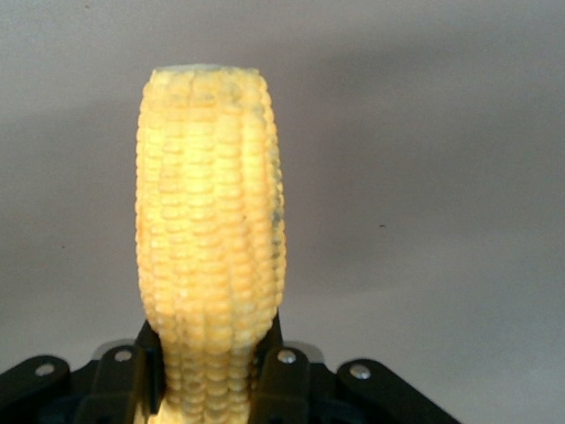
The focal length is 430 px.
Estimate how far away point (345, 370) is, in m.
0.110
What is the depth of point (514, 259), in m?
0.305
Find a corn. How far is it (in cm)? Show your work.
Position in the image: (210, 227)
Edges: (136, 250), (284, 246)
Apparent size = √((284 - 136)² + (250 - 246)²) = 148 px
Actual size ≈ 4.3 cm
Distance from the camera = focal length · actual size / apparent size = 430 · 4.3 / 148 = 12.5 cm
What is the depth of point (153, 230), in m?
0.117
